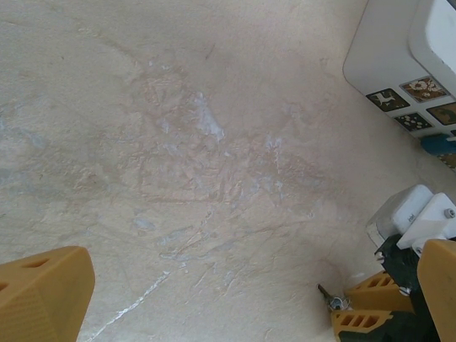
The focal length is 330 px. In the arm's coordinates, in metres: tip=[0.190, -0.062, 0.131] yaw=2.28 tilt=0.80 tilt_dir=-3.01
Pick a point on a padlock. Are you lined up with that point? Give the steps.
Padlock: at (438, 142)
Where the gripper would land if it went straight down: (152, 227)
Gap right in the image: about 0.253 m
Gap up in the image: about 0.072 m
Image right, in the arm's axes = (cos(yaw), sin(yaw)) = (cos(2.28), sin(2.28)) = (-0.651, 0.759)
Image up, in the arm's axes = (-sin(yaw), cos(yaw)) = (-0.759, -0.651)
Move = gap right * image right + gap up * image up = 0.253 * (-0.651, 0.759) + 0.072 * (-0.759, -0.651) = (-0.219, 0.145) m
Target = tip + move = (0.190, -0.062) + (-0.219, 0.145) = (-0.029, 0.083) m
Length of the move = sqrt((-0.219)^2 + 0.145^2) = 0.263 m
Lined up (within 0.02 m)? 0.263 >= 0.02, so no
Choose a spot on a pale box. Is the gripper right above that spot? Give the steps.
Pale box: at (388, 47)
Where the gripper would land if it went straight down: (152, 227)
Gap right in the image: about 0.156 m
Gap up in the image: about 0.132 m
Image right, in the arm's axes = (cos(yaw), sin(yaw)) = (cos(2.28), sin(2.28)) = (-0.651, 0.759)
Image up, in the arm's axes = (-sin(yaw), cos(yaw)) = (-0.759, -0.651)
Move = gap right * image right + gap up * image up = 0.156 * (-0.651, 0.759) + 0.132 * (-0.759, -0.651) = (-0.202, 0.032) m
Target = tip + move = (0.190, -0.062) + (-0.202, 0.032) = (-0.012, -0.030) m
Length of the move = sqrt((-0.202)^2 + 0.032^2) = 0.205 m
Lined up (within 0.02 m)? 0.205 >= 0.02, so no
